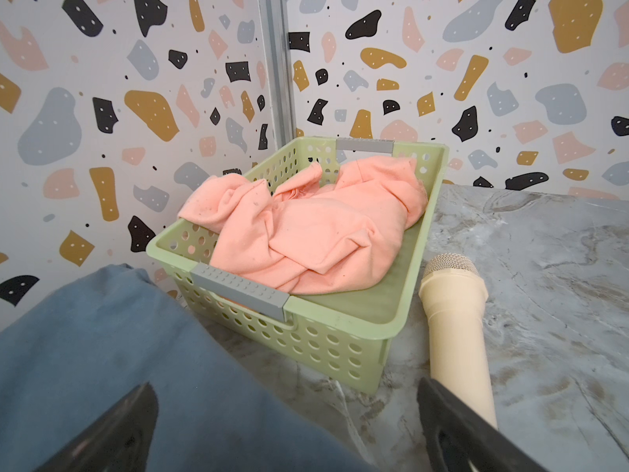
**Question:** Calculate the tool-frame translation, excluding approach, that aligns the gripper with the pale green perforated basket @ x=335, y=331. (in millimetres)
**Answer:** You'd move 30 millimetres right and 23 millimetres down.

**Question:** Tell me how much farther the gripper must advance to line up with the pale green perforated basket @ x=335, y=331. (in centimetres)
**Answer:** I'd say 5.6 centimetres.

